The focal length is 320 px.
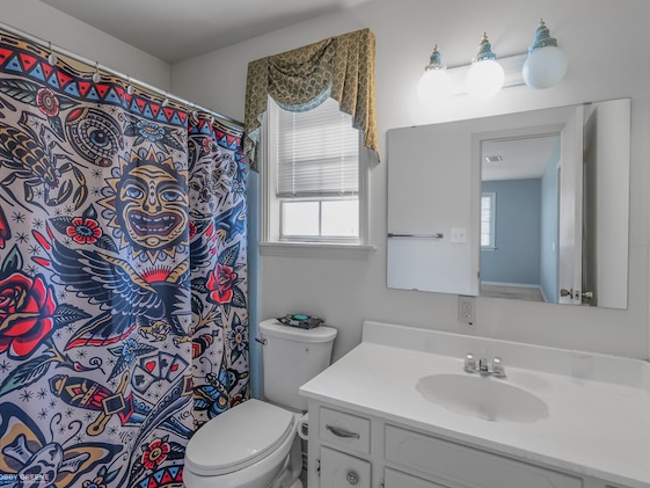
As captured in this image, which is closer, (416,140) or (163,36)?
(416,140)

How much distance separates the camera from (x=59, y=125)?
1160mm

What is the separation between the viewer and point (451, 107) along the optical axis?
140cm

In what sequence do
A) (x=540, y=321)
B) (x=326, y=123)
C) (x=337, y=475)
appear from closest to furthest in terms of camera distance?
(x=337, y=475) < (x=540, y=321) < (x=326, y=123)

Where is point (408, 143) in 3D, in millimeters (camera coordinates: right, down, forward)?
(386, -464, 1477)

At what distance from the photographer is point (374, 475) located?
3.29ft

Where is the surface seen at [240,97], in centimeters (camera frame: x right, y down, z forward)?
(-51, -88, 198)

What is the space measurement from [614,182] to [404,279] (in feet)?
2.81

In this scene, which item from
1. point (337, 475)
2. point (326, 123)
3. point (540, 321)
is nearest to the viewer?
point (337, 475)

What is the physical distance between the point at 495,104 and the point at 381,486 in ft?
4.78

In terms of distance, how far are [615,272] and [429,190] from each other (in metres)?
0.74

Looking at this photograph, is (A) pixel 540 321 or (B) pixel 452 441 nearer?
(B) pixel 452 441

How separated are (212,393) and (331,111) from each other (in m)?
1.61

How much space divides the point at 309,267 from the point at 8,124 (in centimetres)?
125

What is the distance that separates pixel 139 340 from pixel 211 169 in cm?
85

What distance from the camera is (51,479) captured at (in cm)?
112

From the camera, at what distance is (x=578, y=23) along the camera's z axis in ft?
3.86

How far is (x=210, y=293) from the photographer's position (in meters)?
1.64

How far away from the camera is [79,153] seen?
1.21 metres

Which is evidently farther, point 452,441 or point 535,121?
point 535,121

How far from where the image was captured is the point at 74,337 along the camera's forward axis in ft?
3.90

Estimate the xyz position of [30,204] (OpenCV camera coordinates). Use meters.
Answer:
(-0.95, -0.13, 1.08)

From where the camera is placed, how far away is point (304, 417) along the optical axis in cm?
144
